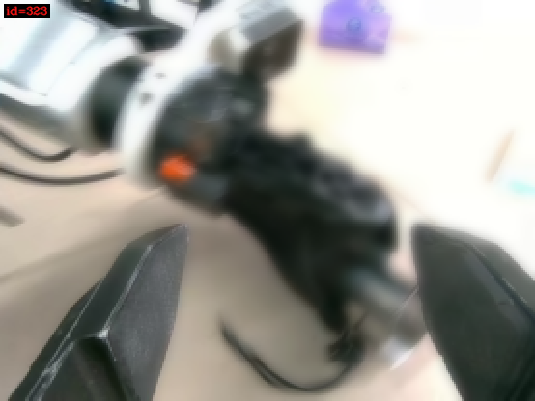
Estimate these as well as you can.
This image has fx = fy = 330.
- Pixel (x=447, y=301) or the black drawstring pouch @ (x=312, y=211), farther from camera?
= black drawstring pouch @ (x=312, y=211)
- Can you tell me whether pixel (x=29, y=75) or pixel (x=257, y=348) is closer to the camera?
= pixel (x=29, y=75)
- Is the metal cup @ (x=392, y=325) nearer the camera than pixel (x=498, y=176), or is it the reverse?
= metal cup @ (x=392, y=325)
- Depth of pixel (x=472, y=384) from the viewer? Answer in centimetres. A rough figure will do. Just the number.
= 7
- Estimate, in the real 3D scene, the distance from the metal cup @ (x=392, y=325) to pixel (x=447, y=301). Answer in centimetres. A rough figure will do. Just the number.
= 8
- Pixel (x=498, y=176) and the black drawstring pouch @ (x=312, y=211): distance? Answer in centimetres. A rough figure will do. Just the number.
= 26
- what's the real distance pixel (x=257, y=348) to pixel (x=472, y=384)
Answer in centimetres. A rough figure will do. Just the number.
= 12
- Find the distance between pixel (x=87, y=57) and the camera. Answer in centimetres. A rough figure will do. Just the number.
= 14
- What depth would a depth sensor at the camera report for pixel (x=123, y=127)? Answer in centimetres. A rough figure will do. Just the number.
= 14
